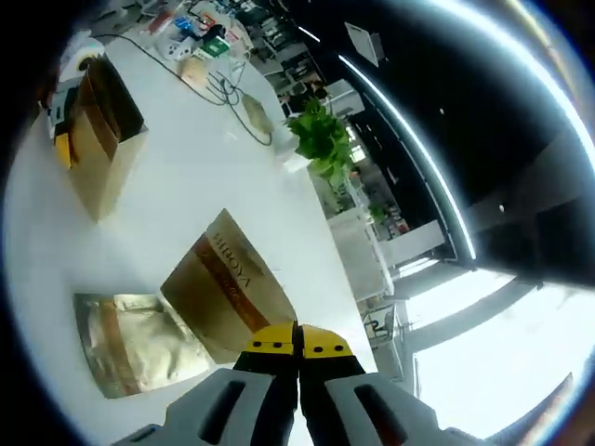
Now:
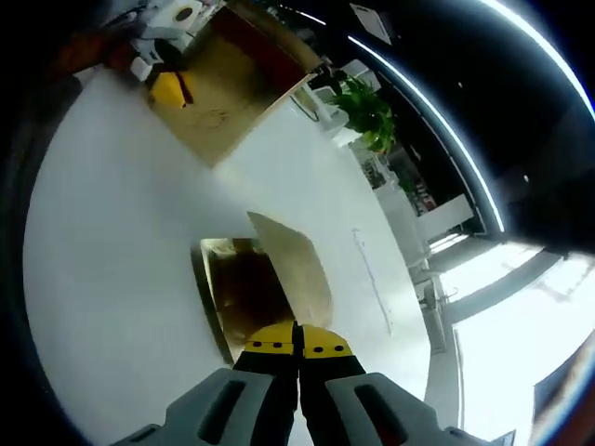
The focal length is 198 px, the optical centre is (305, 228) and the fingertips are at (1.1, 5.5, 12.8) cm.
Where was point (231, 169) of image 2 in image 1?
[120, 220]
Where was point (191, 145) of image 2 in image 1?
[83, 199]
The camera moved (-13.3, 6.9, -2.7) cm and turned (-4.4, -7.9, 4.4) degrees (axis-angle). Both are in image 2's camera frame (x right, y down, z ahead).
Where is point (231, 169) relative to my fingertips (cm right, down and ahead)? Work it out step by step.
Same point in image 1: (120, 220)
Lens distortion: too large to triangulate
Estimated depth ≈ 23.5 cm
Right of the camera ≈ -9.7 cm
Down from the camera ≈ -7.6 cm
From the fingertips = (right, down, depth) - fingertips = (-9.7, -7.6, 23.5) - (1.1, 5.5, 12.8) = (-10.8, -13.1, 10.7) cm
If I closed now, would that point be between the fingertips? no
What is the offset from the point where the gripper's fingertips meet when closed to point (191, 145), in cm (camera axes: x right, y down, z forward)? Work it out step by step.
Same point in image 1: (83, 199)
Lens distortion: too large to triangulate
Estimated depth ≈ 18.2 cm
Right of the camera ≈ -12.9 cm
Down from the camera ≈ -9.4 cm
From the fingertips = (right, down, depth) - fingertips = (-12.9, -9.4, 18.2) - (1.1, 5.5, 12.8) = (-14.0, -14.9, 5.4) cm
If I closed now, would that point be between the fingertips? no
